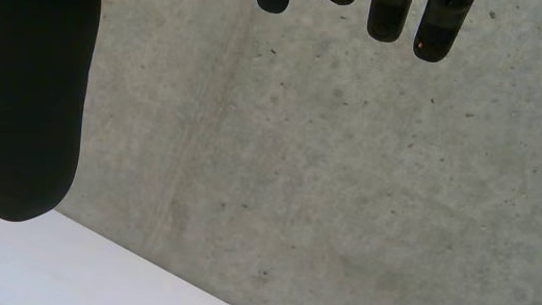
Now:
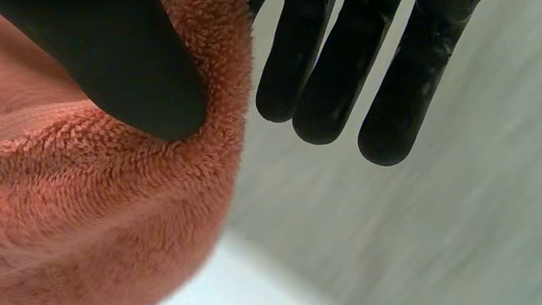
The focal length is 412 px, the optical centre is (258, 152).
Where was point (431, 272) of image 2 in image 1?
[205, 240]
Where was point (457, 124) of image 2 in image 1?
[215, 118]
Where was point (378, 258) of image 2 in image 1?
[165, 235]
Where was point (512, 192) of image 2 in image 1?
[256, 170]
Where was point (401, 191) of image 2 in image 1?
[178, 176]
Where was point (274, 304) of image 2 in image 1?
[48, 289]
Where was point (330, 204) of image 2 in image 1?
[123, 193]
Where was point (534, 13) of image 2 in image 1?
[263, 26]
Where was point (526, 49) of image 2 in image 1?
[260, 55]
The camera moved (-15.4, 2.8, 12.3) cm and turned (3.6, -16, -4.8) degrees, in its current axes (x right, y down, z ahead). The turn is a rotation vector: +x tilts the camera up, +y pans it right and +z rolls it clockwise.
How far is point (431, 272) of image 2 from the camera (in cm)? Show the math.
Match in image 1: (205, 240)
Lens distortion: small
Without the rotation = (205, 240) rotated by (-3.6, 16, 4.8) degrees = (312, 268)
Parallax in x = 312 - 431 = -119 px
Pixels from centre = 312 - 258 = 54 px
Depth = (focal length · move right - pixels from centre · move ahead) / parallax = (412 · (-15.4) - 54 · 12.3) / (-119) = (-6344.8 - 664.2) / (-119) = -7009 / (-119) = 58.9 cm
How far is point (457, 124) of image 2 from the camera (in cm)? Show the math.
Match in image 1: (215, 118)
Lens distortion: small
Without the rotation = (215, 118) rotated by (-3.6, 16, 4.8) degrees = (333, 145)
Parallax in x = 333 - 457 = -124 px
Pixels from centre = 333 - 258 = 75 px
Depth = (focal length · move right - pixels from centre · move ahead) / parallax = (412 · (-15.4) - 75 · 12.3) / (-124) = (-6344.8 - 922.5) / (-124) = -7267.3 / (-124) = 58.6 cm
